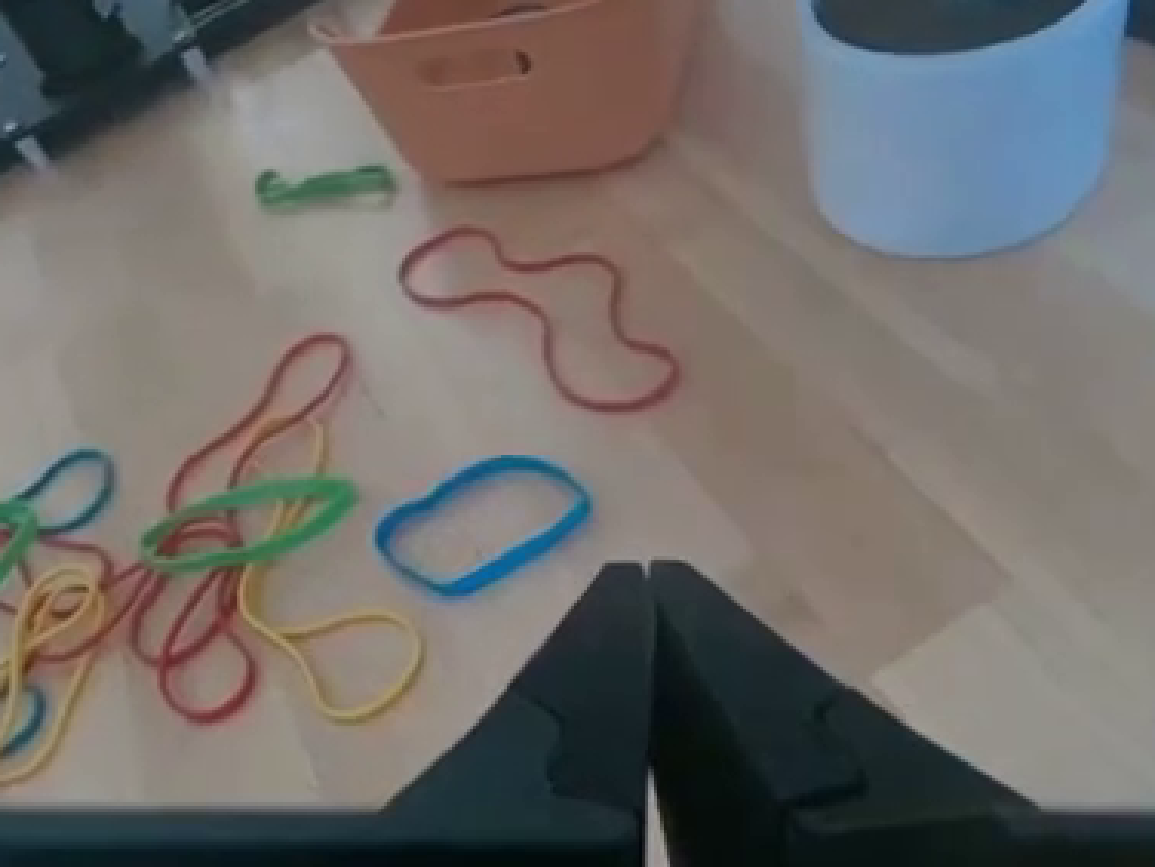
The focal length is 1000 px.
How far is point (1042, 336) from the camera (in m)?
0.30
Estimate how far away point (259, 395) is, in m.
0.39
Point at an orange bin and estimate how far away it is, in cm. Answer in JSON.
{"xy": [520, 66], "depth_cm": 37.1}
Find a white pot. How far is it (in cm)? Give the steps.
Pixel: (956, 133)
Opposite edges: (806, 93), (1119, 82)
Size in the image = sqrt((1119 - 806)^2 + (93 - 82)^2) = 313 px
Real size: about 9.3 cm
Depth = focal length * real size / size in the image = 1000 * 9.3 / 313 = 29.7 cm
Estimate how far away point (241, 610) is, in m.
0.32
